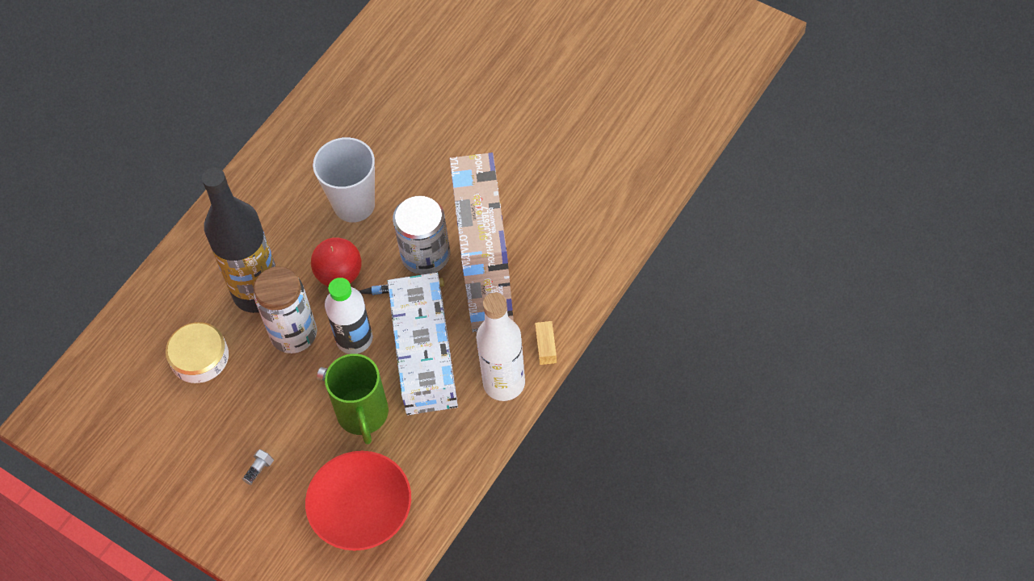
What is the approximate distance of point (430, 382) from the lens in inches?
82.86

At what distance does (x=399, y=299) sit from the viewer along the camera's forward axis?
2172 millimetres

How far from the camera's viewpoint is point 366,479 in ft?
6.909

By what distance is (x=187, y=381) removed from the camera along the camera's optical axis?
7.194ft

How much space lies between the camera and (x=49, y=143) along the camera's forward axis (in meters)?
3.532

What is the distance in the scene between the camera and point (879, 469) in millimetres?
3046

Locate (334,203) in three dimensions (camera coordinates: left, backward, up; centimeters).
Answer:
(27.0, -227.6, 12.9)

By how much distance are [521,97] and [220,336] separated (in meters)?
0.612

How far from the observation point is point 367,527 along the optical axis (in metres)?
2.074

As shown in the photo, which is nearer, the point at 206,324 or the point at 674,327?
the point at 206,324

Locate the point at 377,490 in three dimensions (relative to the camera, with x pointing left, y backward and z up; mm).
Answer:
(191, -2100, -274)

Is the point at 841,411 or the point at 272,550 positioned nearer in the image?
the point at 272,550

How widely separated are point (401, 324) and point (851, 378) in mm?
1315

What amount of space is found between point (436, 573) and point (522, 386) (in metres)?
0.933

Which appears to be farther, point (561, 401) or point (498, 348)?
point (561, 401)

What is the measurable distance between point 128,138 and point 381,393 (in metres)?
1.670

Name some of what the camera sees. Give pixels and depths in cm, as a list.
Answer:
- can [197, 353]: 218.3 cm
- mug [355, 386]: 216.9 cm

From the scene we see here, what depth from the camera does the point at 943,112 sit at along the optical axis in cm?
346.4
